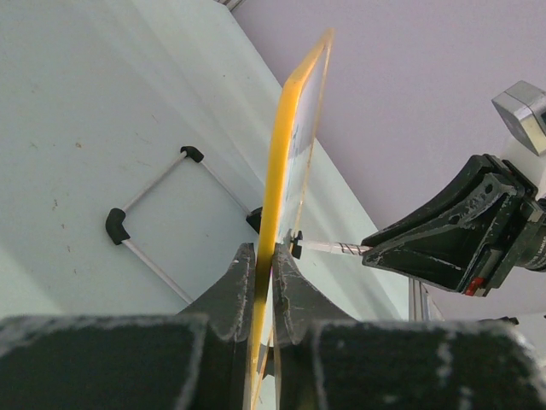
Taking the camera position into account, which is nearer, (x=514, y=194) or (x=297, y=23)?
(x=514, y=194)

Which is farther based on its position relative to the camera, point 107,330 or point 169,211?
point 169,211

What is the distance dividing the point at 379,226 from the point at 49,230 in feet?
2.390

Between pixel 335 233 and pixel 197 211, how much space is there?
0.309 metres

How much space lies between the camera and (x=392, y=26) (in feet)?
2.323

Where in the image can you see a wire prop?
[115,224]

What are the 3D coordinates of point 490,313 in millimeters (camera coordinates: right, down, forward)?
(503, 251, 845)

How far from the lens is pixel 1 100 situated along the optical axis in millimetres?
234

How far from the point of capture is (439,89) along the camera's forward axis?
0.718 meters

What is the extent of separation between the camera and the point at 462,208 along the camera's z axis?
0.927ft

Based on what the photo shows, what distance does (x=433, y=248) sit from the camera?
0.999 ft

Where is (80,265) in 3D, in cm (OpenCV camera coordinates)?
(-11.7, 3.7, 22.1)

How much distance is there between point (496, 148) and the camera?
720mm

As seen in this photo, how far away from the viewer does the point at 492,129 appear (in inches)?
27.89

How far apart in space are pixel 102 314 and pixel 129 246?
0.053 m

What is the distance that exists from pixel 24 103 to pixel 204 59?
1.048 feet

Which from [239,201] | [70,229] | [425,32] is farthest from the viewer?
[425,32]

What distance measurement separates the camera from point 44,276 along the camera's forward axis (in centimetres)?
20.1
